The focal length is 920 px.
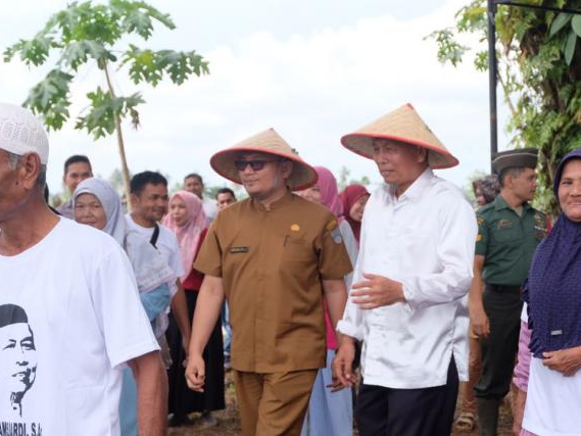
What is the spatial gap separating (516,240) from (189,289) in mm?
2968

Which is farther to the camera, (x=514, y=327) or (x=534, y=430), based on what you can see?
(x=514, y=327)

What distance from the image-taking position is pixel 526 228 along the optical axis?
6.35 metres

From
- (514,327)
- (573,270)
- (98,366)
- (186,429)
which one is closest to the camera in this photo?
(98,366)

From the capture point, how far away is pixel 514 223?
250 inches

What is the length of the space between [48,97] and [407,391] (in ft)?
22.4

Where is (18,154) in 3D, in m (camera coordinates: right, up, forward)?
(-0.75, 0.17, 2.51)

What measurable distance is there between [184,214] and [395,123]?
14.2ft

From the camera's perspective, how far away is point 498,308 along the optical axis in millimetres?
6327

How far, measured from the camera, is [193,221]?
8.33 metres

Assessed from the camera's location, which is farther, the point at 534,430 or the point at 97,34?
the point at 97,34

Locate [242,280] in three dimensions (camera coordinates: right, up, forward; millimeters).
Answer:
(-243, -316, 4650)

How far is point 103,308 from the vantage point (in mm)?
2486

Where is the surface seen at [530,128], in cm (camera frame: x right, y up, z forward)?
(251, 94, 963)

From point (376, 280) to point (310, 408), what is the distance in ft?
7.60

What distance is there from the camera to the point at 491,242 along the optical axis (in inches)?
250

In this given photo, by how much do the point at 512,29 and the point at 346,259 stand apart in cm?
577

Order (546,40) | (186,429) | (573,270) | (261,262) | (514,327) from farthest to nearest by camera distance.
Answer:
1. (546,40)
2. (186,429)
3. (514,327)
4. (261,262)
5. (573,270)

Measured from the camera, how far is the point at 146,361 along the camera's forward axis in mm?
2536

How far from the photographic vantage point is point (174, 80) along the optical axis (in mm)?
10531

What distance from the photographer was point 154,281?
5.24 metres

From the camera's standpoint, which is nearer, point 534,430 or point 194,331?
point 534,430

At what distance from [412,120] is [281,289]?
106 cm
